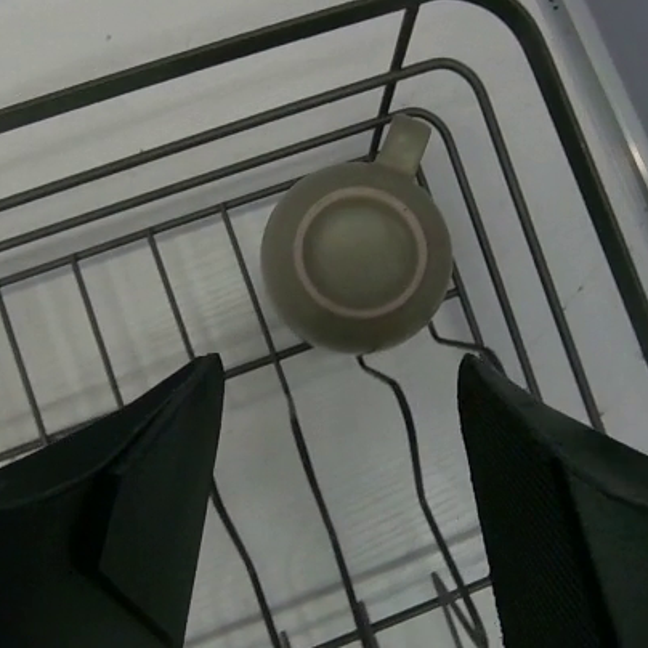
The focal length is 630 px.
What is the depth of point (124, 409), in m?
0.103
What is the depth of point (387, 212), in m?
0.191
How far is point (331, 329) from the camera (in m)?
0.192
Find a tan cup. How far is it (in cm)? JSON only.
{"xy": [355, 246], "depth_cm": 19.0}
